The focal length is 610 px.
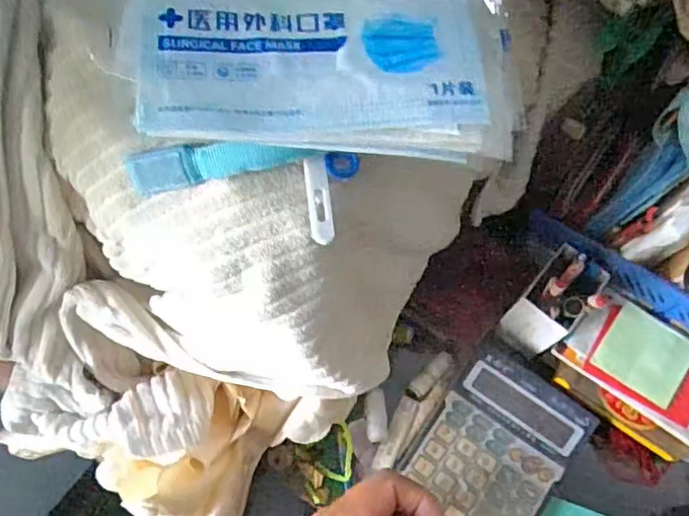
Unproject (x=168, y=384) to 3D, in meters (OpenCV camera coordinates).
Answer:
(-0.151, 0.109, 0.522)

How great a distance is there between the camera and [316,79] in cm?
29.9

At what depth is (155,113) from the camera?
0.283m

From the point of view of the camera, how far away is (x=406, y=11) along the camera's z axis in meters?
0.313

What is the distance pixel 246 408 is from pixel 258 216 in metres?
0.241

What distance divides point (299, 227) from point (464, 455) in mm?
357

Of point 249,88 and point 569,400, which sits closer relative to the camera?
point 249,88

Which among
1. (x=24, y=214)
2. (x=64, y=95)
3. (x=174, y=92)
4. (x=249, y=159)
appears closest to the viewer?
(x=174, y=92)

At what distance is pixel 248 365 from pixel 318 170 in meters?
0.172

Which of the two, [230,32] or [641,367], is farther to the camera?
[641,367]

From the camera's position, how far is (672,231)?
498 millimetres

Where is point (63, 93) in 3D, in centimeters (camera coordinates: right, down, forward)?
(-17.6, -10.3, 37.8)

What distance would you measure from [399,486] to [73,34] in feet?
1.100

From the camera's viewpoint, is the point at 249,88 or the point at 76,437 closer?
the point at 249,88

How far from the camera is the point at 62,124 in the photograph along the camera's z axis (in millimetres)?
383

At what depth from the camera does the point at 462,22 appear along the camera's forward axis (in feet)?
1.018

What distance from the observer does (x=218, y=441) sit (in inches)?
20.51

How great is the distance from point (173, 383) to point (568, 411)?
379mm

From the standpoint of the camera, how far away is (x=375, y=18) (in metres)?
0.311

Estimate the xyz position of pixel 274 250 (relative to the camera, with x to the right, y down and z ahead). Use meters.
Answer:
(-0.041, -0.004, 0.352)

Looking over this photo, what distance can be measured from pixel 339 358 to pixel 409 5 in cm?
26.9

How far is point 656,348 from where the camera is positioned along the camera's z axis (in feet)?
1.925

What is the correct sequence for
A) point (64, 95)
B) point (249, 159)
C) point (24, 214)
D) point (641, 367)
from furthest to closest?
1. point (641, 367)
2. point (24, 214)
3. point (64, 95)
4. point (249, 159)
